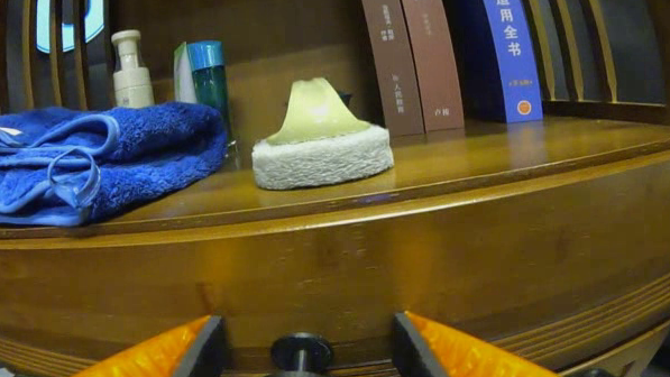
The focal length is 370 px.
Along the optical axis, the pump bottle @ (132, 74) is offset behind the countertop @ (483, 166) by 18.8 centimeters.
Along the optical axis, the spot at (488, 154) is offset behind the folded blue towel @ (79, 163) by 3.5 centimeters.
Along the optical axis, the spot at (108, 21) is offset behind the teal bottle @ (207, 76) by 6.1 centimeters.
Along the optical axis, the spot at (317, 112) is offset behind the spot at (177, 358) by 7.9 centimeters.
Along the optical axis, the spot at (126, 27) is offset behind the spot at (384, 82) by 11.9 centimeters.
Relative to the camera, the spot at (580, 26) sits at a depth of 24.2 centimeters.
